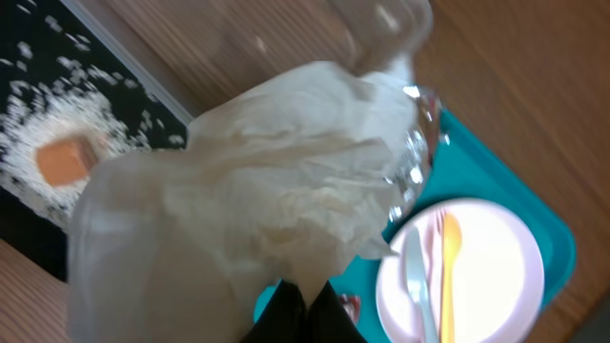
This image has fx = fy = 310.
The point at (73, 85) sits 286 mm from the camera.
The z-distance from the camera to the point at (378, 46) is 313 mm.
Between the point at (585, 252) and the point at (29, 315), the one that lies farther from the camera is the point at (585, 252).
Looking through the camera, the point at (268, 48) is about 304 mm away.
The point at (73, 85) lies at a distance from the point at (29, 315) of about 234 mm.
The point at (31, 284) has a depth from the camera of 304 mm.
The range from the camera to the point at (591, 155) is 348 mm.
